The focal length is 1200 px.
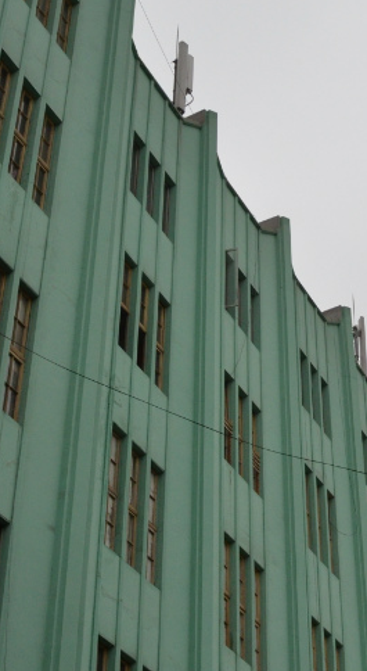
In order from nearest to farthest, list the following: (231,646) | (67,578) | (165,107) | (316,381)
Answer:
(67,578), (231,646), (165,107), (316,381)

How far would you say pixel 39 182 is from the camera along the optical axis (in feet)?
63.2

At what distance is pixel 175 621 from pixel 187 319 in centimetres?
627

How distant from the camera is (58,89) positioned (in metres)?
20.5

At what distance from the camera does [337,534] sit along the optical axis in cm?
2763

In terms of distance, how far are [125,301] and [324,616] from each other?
877cm

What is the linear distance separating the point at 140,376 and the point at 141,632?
4.58m

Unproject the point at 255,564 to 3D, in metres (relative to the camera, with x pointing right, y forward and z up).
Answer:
(1.39, 22.86, -4.41)

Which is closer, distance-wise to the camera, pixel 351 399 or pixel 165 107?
pixel 165 107

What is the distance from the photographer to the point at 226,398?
24.2m

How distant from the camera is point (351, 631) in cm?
2639

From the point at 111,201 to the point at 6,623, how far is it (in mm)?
8036

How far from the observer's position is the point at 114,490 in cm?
1870

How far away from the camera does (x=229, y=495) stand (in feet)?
73.8

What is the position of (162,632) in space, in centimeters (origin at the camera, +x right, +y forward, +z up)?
(-32, 1857, -467)

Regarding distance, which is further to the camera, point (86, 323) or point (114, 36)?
point (114, 36)

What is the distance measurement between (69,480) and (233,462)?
700 cm

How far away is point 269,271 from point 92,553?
13.0 m

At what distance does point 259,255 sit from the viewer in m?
28.1

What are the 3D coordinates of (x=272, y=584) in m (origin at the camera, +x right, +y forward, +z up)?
(1.73, 23.13, -4.84)

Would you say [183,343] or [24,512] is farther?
[183,343]

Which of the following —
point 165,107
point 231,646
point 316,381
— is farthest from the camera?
point 316,381

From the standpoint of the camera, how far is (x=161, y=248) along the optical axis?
75.5 ft
